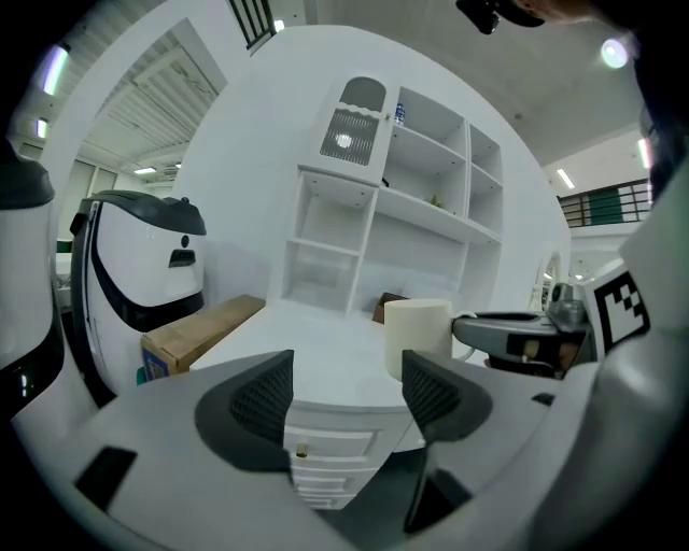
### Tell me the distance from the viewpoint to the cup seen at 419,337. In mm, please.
154

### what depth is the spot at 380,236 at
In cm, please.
82.2

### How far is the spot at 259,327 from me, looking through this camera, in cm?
37.2

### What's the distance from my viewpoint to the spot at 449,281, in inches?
34.7

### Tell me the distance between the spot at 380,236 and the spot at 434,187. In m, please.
0.433

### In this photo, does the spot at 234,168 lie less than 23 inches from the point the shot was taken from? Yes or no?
no

